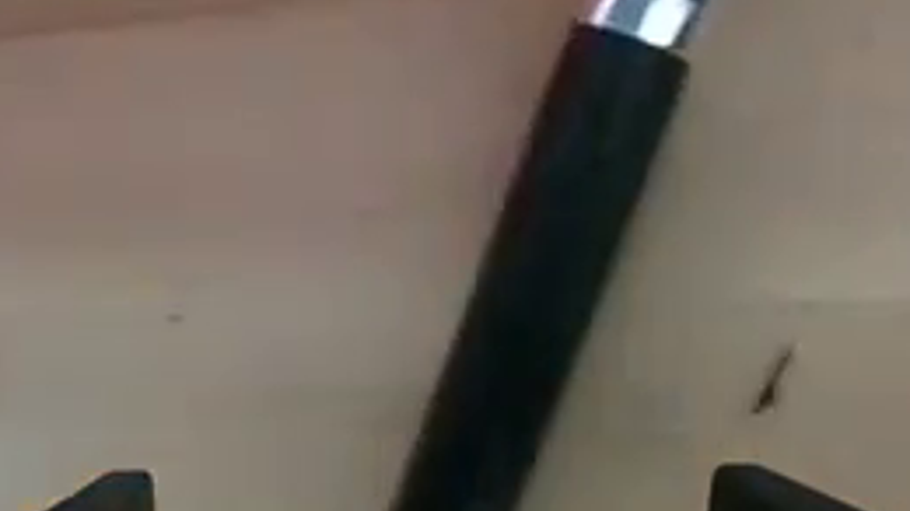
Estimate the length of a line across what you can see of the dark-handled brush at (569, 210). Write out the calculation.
Real span ≈ 1.2 cm
Edge pixels: (509, 187), (623, 232)
Span in pixels = √((623 - 509)² + (232 - 187)²) = 123 px
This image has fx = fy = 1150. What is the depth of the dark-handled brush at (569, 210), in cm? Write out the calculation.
Depth = focal length × real span / span in pixels = 1150 × 1.2 / 123 = 11.2 cm
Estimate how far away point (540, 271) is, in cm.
11.1
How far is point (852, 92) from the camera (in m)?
0.112
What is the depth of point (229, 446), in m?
0.132
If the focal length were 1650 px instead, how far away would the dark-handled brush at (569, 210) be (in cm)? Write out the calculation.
Depth = focal length × real span / span in pixels = 1650 × 1.2 / 123 = 16.1 cm
